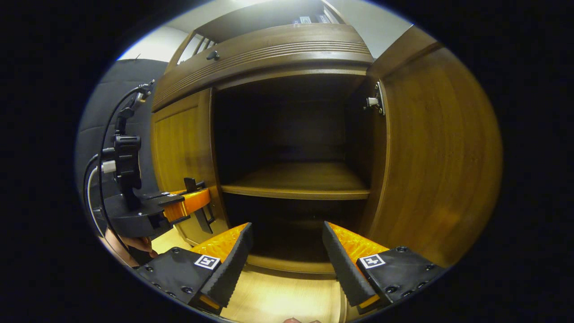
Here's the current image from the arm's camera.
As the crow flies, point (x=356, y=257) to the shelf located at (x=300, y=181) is 209 millimetres.
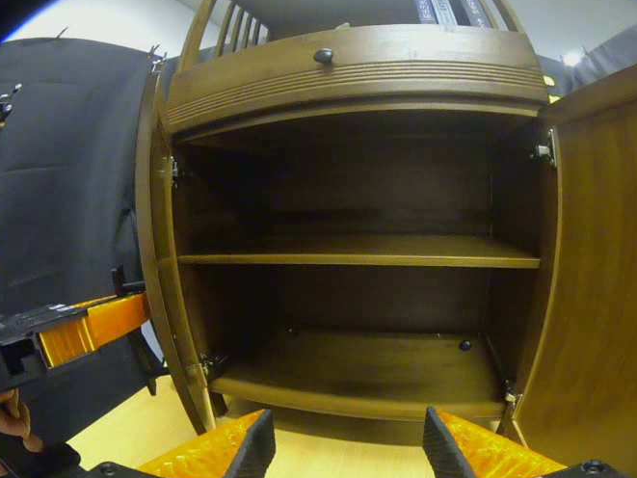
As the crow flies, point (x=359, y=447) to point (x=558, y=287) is 430 millimetres.
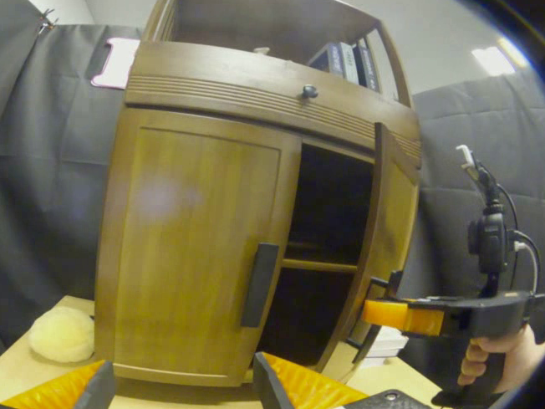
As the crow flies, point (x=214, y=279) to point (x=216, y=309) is 57 millimetres.
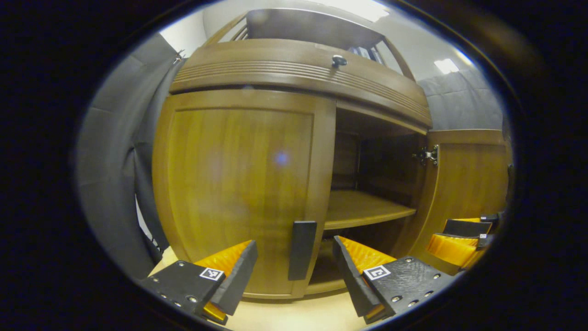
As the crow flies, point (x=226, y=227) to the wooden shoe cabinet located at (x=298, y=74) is 312 millimetres.
